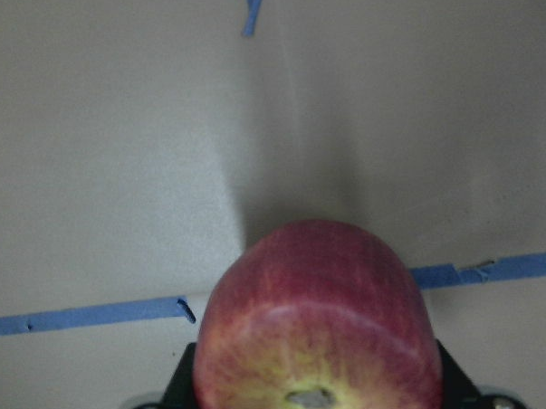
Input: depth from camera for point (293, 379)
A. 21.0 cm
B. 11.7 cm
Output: B
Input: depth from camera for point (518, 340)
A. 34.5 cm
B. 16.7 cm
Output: B
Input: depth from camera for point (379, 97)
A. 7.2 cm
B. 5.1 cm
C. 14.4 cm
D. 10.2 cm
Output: C
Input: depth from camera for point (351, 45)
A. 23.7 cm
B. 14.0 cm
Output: B
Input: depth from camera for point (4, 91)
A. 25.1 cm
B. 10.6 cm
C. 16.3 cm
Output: C
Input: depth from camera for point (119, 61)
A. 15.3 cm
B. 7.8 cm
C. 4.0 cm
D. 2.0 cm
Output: A
